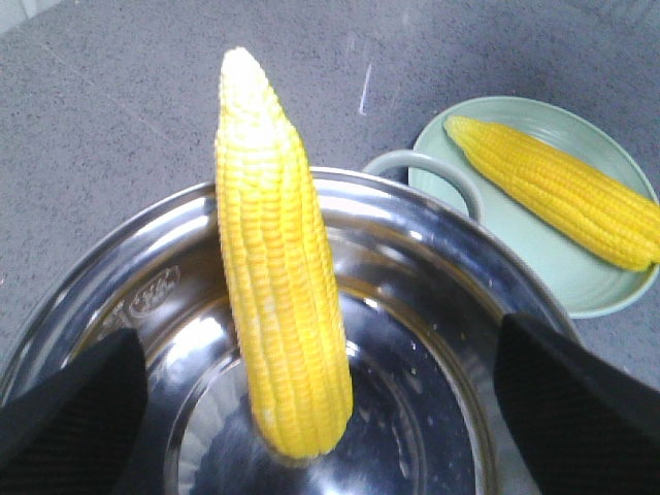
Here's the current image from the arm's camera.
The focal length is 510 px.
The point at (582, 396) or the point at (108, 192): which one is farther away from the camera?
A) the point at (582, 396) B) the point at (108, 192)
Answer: B
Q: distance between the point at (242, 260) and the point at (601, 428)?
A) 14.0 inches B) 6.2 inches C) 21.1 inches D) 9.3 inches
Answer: B
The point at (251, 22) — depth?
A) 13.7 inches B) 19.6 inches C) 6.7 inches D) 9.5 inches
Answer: B
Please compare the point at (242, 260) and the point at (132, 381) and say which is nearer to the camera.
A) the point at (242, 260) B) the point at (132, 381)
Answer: B
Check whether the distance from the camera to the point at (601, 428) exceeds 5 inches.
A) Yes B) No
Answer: B
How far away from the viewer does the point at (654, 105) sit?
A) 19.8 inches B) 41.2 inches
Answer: A
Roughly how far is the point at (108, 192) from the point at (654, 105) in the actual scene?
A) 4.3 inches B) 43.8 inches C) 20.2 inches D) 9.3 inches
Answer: C
